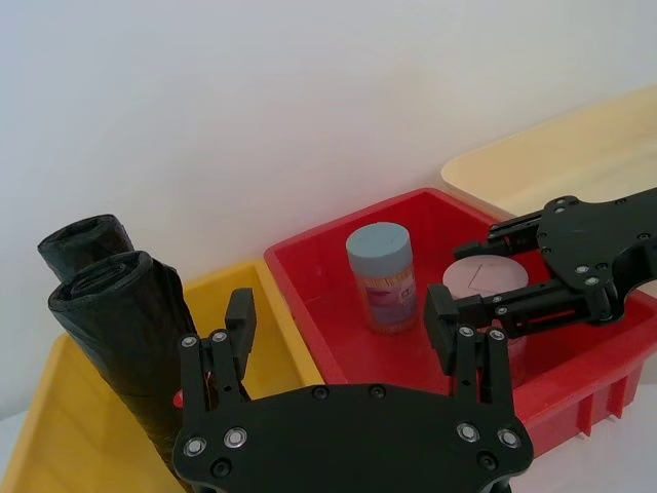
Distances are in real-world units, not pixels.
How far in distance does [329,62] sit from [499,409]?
33.0cm

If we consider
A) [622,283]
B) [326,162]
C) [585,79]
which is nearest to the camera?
[622,283]

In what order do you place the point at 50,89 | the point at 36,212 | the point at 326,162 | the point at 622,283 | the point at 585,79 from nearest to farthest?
the point at 622,283
the point at 50,89
the point at 36,212
the point at 326,162
the point at 585,79

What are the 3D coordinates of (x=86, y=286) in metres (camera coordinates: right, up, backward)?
(-0.112, -0.018, -0.187)

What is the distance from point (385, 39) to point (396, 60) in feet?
0.073

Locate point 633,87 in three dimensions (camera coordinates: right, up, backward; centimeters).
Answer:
(40.5, 21.2, -52.9)

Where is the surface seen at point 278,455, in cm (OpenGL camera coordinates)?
(-1.2, -5.1, -9.8)

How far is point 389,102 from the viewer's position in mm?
401

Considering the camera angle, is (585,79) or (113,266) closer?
(113,266)

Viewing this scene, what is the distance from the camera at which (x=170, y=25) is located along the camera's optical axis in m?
0.302

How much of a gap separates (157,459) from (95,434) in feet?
0.186

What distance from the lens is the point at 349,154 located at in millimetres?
405

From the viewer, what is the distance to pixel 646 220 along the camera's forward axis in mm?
195

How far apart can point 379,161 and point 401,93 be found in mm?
70

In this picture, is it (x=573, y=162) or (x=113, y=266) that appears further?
(x=573, y=162)

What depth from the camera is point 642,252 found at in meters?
0.188

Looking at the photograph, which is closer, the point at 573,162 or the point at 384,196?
the point at 384,196

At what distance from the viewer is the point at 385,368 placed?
30.6 cm

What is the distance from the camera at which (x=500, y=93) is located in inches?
17.73

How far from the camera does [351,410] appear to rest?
0.110m

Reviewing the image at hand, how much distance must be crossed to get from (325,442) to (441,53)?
0.404 metres

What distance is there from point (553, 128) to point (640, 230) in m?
0.330

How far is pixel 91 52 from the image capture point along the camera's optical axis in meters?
0.289
